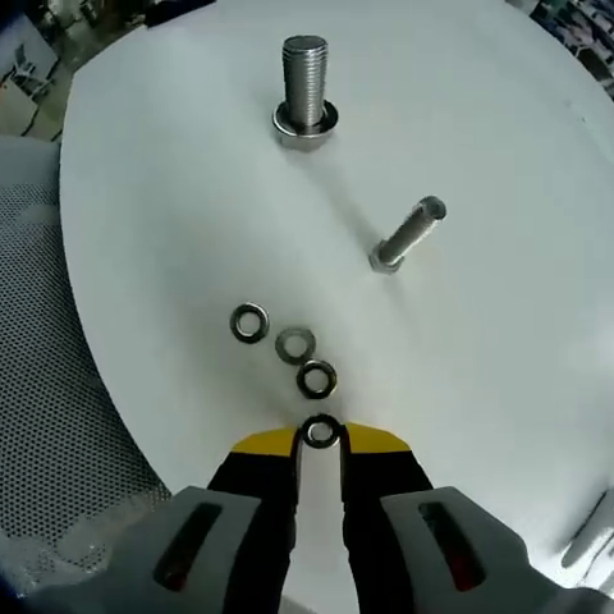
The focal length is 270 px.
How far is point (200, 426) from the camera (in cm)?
12.7
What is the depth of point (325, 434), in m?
0.126
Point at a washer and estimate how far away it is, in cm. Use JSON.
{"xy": [247, 338], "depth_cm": 13.0}
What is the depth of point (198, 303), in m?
0.133
